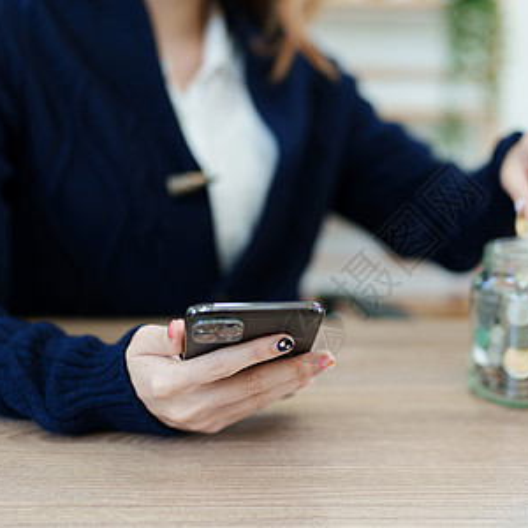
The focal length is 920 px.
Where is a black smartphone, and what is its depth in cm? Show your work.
Position in the image: (250, 324)
Opposite edges: (185, 330), (324, 315)
Size in pixels = √((324 − 185)² + (330 − 315)²) = 140 px
True size ≈ 9.1 cm
Distance = focal length × true size / size in pixels = 920 × 9.1 / 140 = 59.8 cm
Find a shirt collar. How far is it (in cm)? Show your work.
Position in the image: (219, 48)
Opposite edges: (215, 9), (220, 73)
Size in pixels = √((220 − 215)² + (73 − 9)²) = 64 px
True size ≈ 7.0 cm
Distance = focal length × true size / size in pixels = 920 × 7.0 / 64 = 100.6 cm
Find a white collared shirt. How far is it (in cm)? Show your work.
Position in the image: (227, 141)
Opposite edges: (210, 18), (240, 256)
Size in pixels = √((240 − 210)² + (256 − 18)²) = 240 px
True size ≈ 25.9 cm
Distance = focal length × true size / size in pixels = 920 × 25.9 / 240 = 99.3 cm
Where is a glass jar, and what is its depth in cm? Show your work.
Position in the image: (520, 322)
Opposite edges: (516, 405), (525, 240)
Size in pixels = √((525 − 516)² + (405 − 240)²) = 165 px
True size ≈ 13.2 cm
Distance = focal length × true size / size in pixels = 920 × 13.2 / 165 = 73.6 cm
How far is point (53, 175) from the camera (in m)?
0.894
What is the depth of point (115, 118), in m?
0.900
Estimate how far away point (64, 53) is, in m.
0.880
